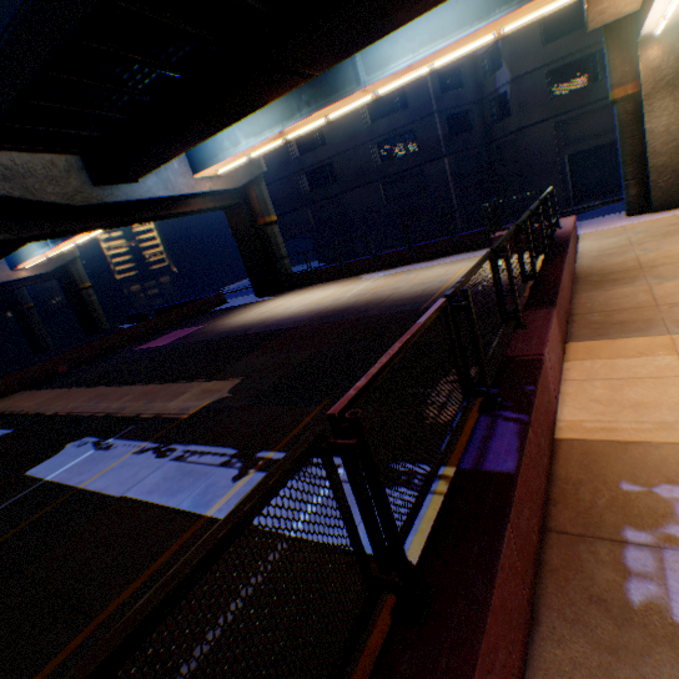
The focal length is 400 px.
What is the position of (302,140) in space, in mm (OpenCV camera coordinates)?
(-3266, -17551, 34916)

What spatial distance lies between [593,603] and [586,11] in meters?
15.1

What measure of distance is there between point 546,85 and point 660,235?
17.8 meters

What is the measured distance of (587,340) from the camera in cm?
708

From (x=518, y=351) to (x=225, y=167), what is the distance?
65.7 feet

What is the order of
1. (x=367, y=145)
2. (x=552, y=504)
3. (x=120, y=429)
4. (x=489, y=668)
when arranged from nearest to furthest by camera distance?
1. (x=489, y=668)
2. (x=552, y=504)
3. (x=120, y=429)
4. (x=367, y=145)

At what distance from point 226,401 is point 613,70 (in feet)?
60.2

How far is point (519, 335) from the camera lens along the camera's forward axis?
5.71 m

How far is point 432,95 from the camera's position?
28.0m

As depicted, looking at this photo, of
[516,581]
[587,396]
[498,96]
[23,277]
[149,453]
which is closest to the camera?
[516,581]

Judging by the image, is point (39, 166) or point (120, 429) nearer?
point (120, 429)

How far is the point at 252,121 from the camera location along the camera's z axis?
18009mm

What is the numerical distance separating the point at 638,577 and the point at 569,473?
126 centimetres

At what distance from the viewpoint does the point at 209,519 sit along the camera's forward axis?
5401mm

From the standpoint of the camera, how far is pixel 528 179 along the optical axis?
27.0 m

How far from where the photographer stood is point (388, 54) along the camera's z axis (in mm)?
14220

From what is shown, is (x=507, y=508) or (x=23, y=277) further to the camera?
(x=23, y=277)

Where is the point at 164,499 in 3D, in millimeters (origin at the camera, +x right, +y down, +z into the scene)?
(-2713, 2469, 6226)

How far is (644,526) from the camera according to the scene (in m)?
3.45

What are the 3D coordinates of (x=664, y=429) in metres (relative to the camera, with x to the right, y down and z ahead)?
(3.63, 1.01, 4.45)

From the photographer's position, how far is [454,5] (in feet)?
41.8

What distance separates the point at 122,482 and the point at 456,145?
3029cm

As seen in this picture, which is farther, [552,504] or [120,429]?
[120,429]
